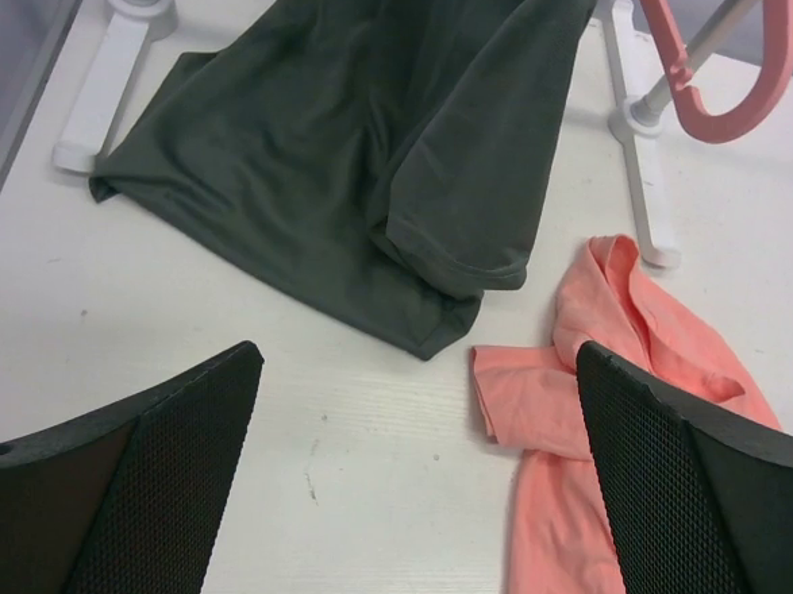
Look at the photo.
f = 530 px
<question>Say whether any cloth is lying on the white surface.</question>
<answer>Yes, there is.</answer>
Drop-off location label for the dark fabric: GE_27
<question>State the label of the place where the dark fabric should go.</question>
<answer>GE_27</answer>
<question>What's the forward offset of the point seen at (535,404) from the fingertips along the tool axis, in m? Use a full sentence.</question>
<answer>Projected onto the approach axis, the distance from the fingertips to the point seen at (535,404) comes to 0.131 m.</answer>
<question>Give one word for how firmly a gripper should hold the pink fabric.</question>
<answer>Gently</answer>
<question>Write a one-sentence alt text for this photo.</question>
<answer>Two crumpled pieces of fabric, one dark green and one pink, lie on a white surface in front of dark gripper fingers.</answer>
